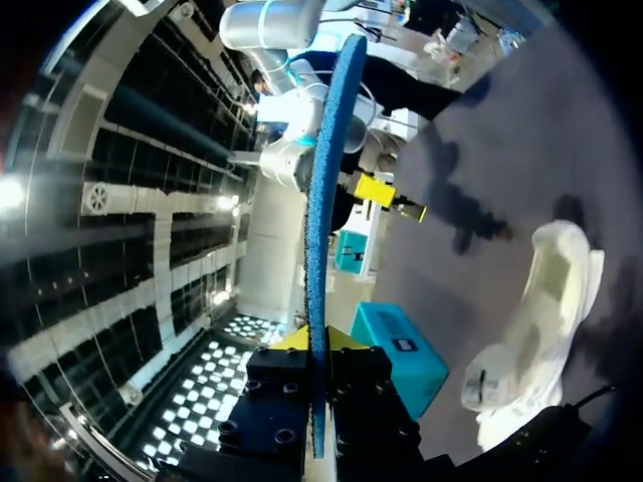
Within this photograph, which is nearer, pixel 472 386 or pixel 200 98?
pixel 472 386

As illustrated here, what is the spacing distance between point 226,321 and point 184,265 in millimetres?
3431

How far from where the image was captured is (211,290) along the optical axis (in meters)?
7.071

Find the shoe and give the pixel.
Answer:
[543,311]

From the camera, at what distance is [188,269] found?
5.633m

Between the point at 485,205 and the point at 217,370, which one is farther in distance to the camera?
the point at 217,370

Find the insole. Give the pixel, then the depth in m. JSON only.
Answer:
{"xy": [324, 201], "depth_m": 0.063}

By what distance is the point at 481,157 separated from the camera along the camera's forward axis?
0.319m

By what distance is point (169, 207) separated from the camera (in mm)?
4615

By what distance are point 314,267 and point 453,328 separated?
42.6 cm

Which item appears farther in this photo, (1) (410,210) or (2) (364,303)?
(2) (364,303)

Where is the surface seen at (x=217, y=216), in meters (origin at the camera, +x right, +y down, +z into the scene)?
(-3.691, -1.061, 6.988)

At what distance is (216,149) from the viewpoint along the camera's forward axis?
556.7 centimetres

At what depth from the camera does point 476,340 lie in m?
0.272

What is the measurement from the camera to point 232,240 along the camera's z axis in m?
7.720

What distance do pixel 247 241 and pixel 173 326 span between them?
4.194 metres

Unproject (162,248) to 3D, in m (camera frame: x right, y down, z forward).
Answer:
(-4.193, 0.072, 4.522)

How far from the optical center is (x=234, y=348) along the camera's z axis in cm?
641.4

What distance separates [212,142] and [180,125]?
4.930ft
